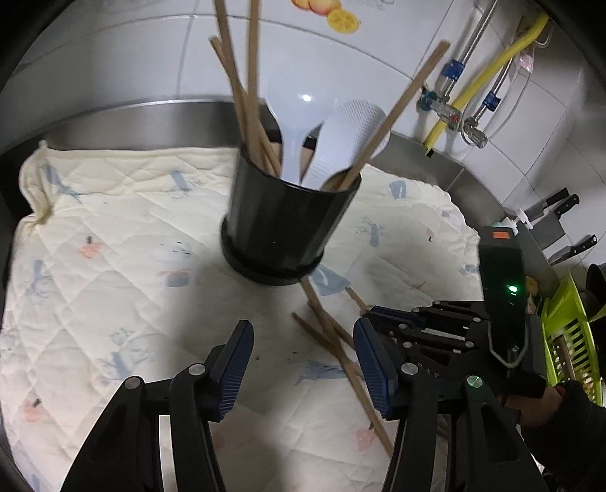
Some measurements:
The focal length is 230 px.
Give me the depth of the spot at [424, 380]. Give it in centimetres. Just the number.
6.8
Give me the depth of the spot at [358, 453]. Give it in centimetres. Just the number.
14.5
Give me the depth of the spot at [286, 299]. Give it in centimetres. Just the number.
21.7
Give me the depth of the spot at [278, 216]. Give it in centimetres. Just the number.
16.1
Give me the depth of the spot at [494, 224]. Give it in centimetres. Just the number.
40.8
Give me the depth of the spot at [206, 149]. Give it in centimetres. Just the number.
24.4
How far would I have to move to get from the spot at [308, 136] to the spot at [278, 216] in a straight line? Give it in centimetres. Just the number.
10.2
